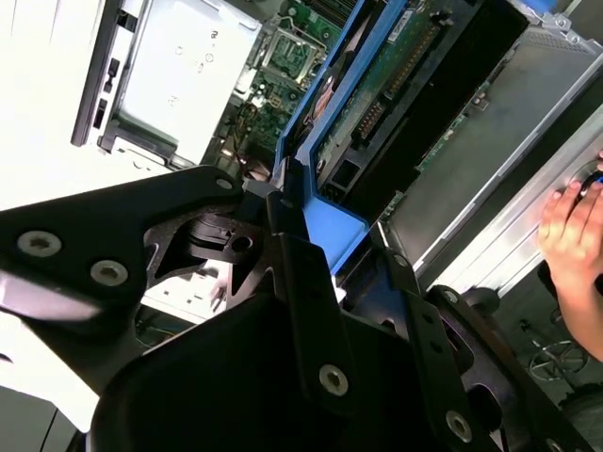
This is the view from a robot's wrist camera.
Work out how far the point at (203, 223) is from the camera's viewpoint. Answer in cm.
10.2 cm

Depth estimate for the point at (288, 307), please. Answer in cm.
7.7 cm

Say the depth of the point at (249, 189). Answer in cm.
12.1 cm

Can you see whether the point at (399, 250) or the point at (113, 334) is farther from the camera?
The point at (399, 250)

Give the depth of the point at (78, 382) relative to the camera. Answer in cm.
6.2 cm

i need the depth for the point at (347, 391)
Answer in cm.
6.6 cm

